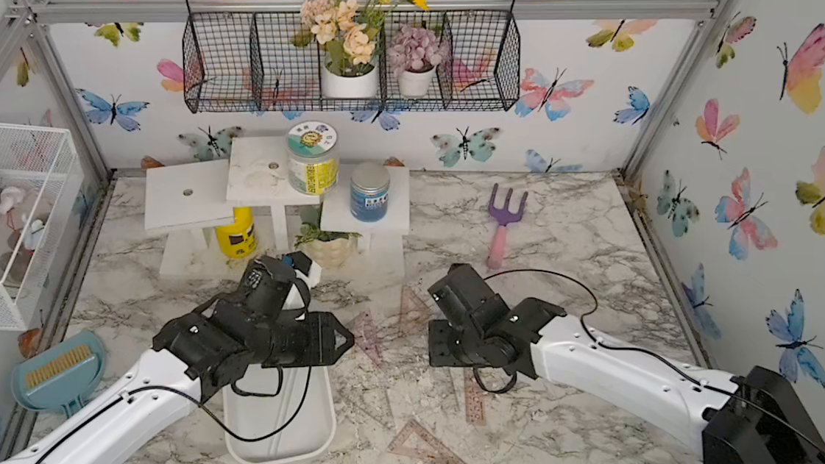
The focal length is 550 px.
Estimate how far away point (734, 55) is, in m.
0.949
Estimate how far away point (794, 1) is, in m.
0.938
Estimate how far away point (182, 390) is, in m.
0.514
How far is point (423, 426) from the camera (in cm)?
88.3
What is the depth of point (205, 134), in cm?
120.6
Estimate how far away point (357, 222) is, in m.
0.939
